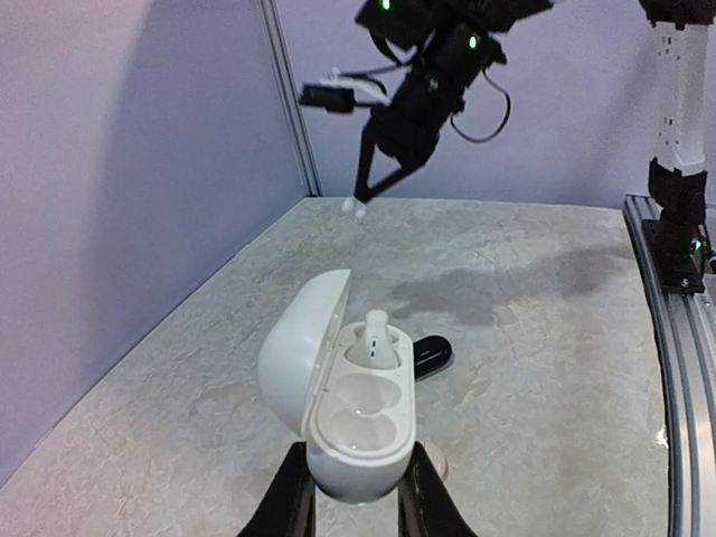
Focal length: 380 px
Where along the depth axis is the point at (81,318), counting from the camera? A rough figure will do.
46 centimeters

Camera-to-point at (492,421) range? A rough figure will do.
33 centimeters

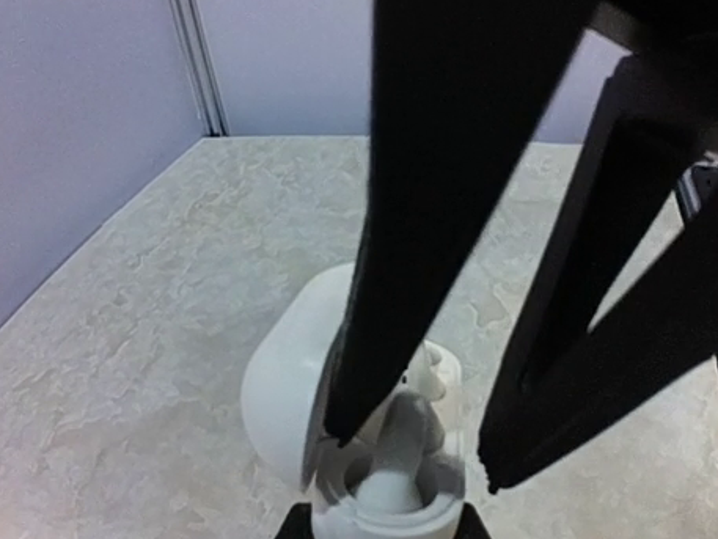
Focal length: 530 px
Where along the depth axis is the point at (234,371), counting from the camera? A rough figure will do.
43 centimeters

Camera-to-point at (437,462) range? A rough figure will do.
8 centimeters

